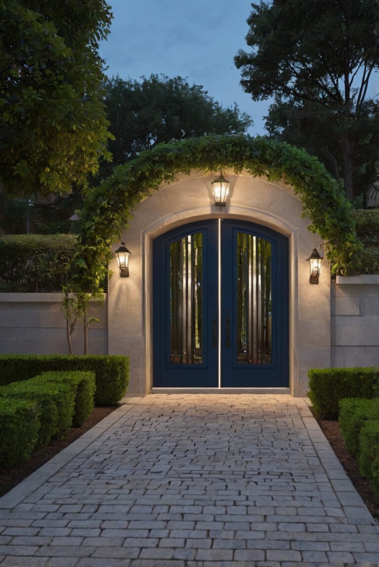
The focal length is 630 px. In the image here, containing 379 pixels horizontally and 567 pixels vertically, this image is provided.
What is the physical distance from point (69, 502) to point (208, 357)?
579 centimetres

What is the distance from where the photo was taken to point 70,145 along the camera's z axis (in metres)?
7.04

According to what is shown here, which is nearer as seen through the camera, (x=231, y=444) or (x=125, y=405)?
(x=231, y=444)

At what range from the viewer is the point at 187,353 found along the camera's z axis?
34.4 ft

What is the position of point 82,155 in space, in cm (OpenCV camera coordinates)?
(-126, -151, 745)

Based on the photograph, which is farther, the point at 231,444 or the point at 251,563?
the point at 231,444

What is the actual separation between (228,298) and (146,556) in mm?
6872

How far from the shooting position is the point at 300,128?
814 inches

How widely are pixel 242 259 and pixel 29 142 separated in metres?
4.70

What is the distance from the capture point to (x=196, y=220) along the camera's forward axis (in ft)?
34.3

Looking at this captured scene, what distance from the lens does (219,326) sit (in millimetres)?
10414

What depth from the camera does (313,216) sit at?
9.73 meters

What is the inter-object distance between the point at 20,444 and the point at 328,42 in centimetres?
1810

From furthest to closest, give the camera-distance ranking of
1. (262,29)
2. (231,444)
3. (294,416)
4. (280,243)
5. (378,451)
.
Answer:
(262,29) → (280,243) → (294,416) → (231,444) → (378,451)

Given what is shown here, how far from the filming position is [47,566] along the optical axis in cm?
362

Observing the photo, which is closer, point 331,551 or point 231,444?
point 331,551

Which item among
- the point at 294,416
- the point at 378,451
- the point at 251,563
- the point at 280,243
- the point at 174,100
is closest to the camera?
the point at 251,563

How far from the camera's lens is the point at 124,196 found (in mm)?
9867

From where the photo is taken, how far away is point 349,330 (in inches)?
392

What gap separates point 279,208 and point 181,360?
296cm

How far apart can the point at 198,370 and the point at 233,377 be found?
1.89ft

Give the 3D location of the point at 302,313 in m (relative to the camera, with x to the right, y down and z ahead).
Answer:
(1.78, 0.47, 9.95)

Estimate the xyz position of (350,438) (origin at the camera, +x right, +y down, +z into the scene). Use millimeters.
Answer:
(1501, 1444, 5898)
